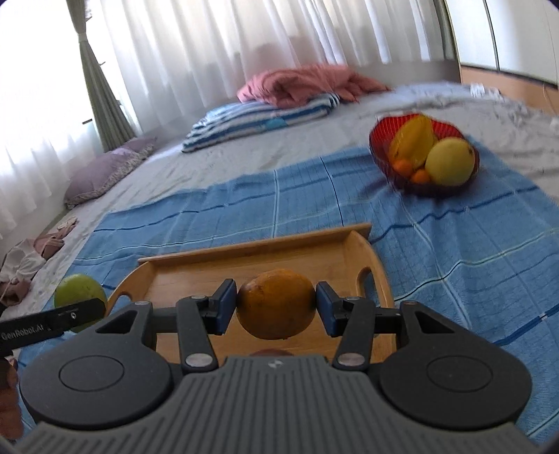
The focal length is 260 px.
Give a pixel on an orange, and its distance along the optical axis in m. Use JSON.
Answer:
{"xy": [276, 304], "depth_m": 0.121}

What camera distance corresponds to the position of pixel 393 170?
1.244ft

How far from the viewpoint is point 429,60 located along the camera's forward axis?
117.5cm

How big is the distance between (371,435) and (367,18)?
1709 millimetres

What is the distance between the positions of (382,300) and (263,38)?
1533mm

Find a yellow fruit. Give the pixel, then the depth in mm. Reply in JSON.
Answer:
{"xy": [451, 161], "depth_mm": 319}

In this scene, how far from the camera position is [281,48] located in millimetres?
1265

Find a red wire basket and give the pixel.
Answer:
(384,129)

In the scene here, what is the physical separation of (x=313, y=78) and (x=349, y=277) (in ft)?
3.135

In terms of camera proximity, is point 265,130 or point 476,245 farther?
point 265,130

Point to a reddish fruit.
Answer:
(271, 352)

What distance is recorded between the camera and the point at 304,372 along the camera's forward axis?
0.171 ft

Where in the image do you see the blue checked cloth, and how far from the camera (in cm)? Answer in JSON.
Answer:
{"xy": [437, 244], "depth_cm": 27.3}

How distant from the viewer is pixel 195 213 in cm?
52.1

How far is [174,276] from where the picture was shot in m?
0.364

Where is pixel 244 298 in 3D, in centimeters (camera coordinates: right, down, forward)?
(-1.6, 3.8, 12.7)

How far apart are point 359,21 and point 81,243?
67.27 inches

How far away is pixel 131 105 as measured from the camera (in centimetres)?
141.6

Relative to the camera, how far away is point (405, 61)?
1218 mm

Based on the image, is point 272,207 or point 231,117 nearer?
point 272,207

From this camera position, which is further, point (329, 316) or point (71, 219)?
point (71, 219)

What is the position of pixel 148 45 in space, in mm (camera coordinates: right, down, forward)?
(-804, -1107, 1212)
